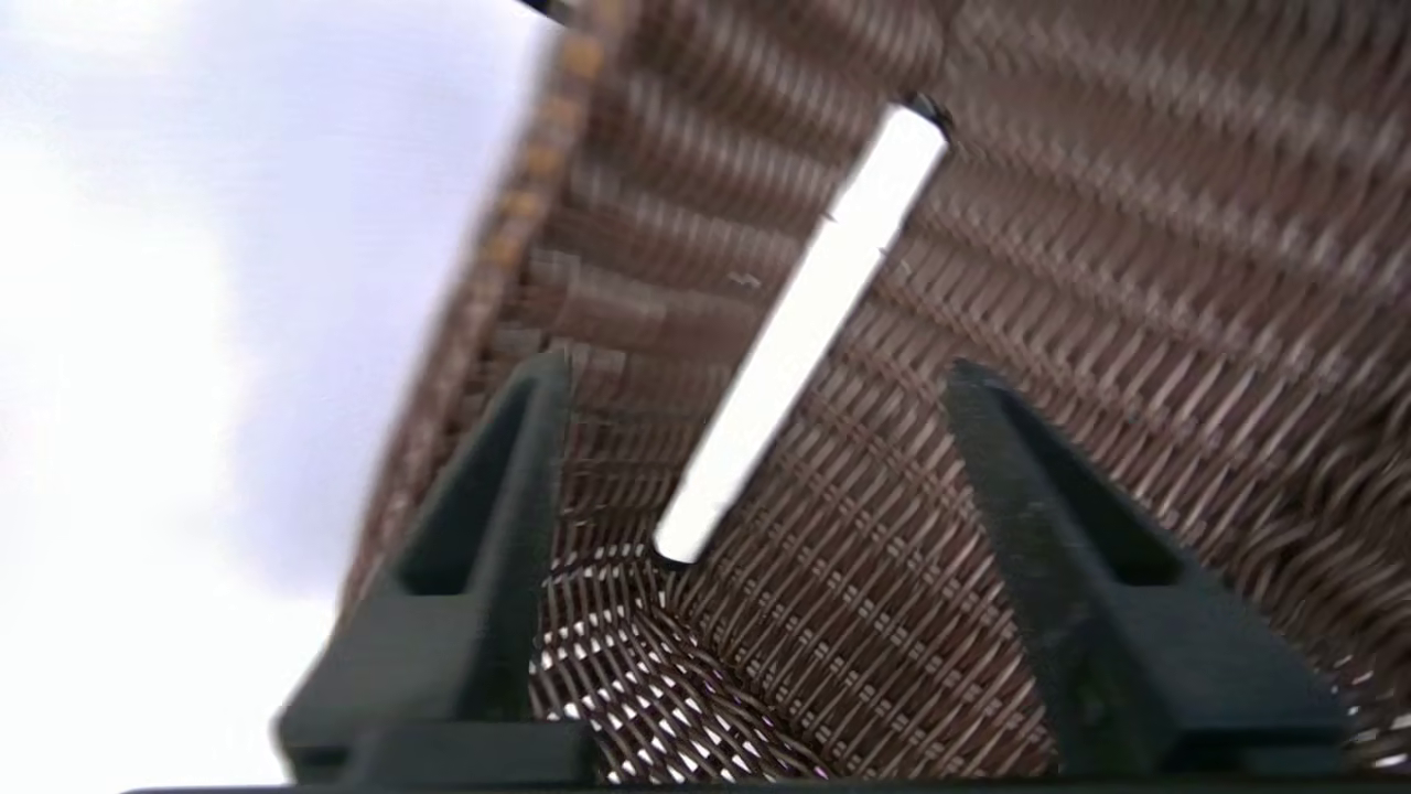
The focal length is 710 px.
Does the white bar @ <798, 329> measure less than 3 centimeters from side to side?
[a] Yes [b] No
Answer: a
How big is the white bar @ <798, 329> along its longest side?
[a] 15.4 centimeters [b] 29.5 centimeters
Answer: a
